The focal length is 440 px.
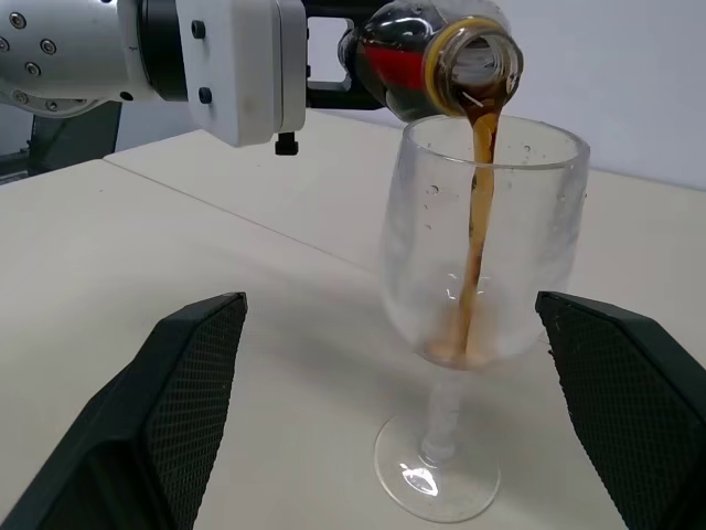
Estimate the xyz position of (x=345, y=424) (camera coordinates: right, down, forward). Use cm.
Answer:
(0.0, 9.5, 25.7)

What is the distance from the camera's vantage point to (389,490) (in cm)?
22.4

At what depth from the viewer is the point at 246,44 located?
12.5 centimetres

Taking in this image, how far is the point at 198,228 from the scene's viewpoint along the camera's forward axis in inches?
17.94

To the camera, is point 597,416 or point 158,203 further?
point 158,203

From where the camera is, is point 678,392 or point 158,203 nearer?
point 678,392

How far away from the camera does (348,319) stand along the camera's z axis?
1.086ft

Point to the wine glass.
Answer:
(475,277)

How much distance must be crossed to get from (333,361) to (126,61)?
20.8 cm

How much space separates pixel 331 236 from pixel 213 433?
36.3 centimetres

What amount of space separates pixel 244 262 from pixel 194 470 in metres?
0.342

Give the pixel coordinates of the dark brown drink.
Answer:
[478, 232]

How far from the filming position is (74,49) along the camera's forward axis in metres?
0.173

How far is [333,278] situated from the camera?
378mm

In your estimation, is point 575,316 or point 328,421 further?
point 328,421

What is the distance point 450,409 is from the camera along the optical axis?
228 millimetres

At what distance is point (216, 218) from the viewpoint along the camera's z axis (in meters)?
0.474

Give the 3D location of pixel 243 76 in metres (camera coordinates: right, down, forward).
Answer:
(-0.031, -0.056, 0.128)

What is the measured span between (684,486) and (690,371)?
1.6 centimetres
